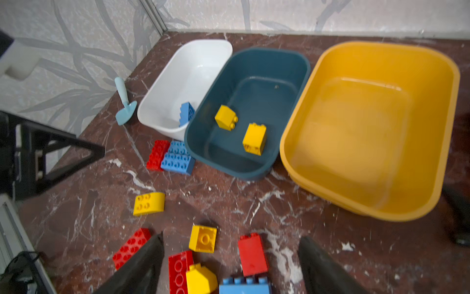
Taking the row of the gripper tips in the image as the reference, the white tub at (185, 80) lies above it.
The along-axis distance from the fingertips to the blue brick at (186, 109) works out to 0.306 m.
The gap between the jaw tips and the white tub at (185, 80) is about 0.445 m.
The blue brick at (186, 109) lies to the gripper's left.
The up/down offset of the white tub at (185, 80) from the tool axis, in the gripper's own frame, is 0.038 m up.
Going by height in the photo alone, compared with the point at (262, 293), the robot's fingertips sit higher.
